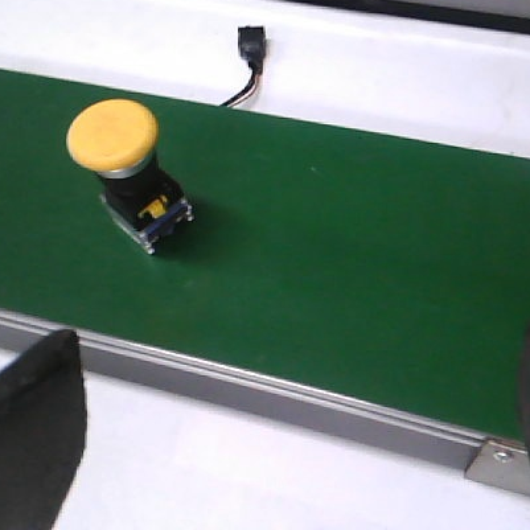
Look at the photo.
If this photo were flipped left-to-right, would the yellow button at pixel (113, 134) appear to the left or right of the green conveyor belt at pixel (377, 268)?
Right.

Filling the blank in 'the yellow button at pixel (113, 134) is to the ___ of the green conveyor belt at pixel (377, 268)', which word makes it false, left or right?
Right.

